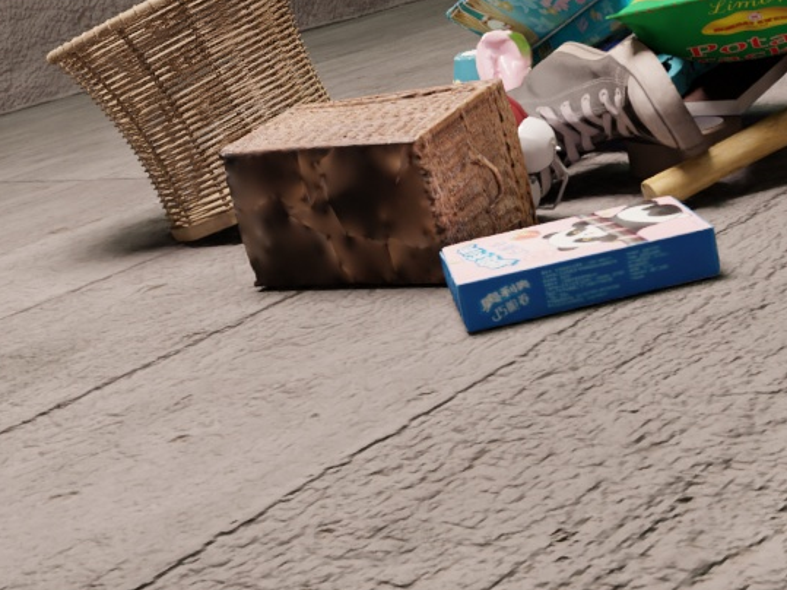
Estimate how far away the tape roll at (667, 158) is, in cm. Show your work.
Opposite edges: (628, 164), (742, 122)
Physical size ≈ 9.8 cm
Size in pixels = √((742 − 628)² + (164 − 122)²) = 121 px
Focal length ≈ 1340 px
Depth = focal length × physical size / size in pixels = 1340 × 9.8 / 121 = 108.5 cm
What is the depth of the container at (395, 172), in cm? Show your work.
Opposite edges: (235, 212), (526, 174)
Physical size ≈ 20.7 cm
Size in pixels = √((526 − 235)² + (212 − 174)²) = 293 px
Depth = focal length × physical size / size in pixels = 1340 × 20.7 / 293 = 94.7 cm
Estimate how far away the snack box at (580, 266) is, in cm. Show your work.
Opposite edges: (449, 292), (714, 229)
Physical size ≈ 16.3 cm
Size in pixels = √((714 − 449)² + (292 − 229)²) = 272 px
Depth = focal length × physical size / size in pixels = 1340 × 16.3 / 272 = 80.3 cm
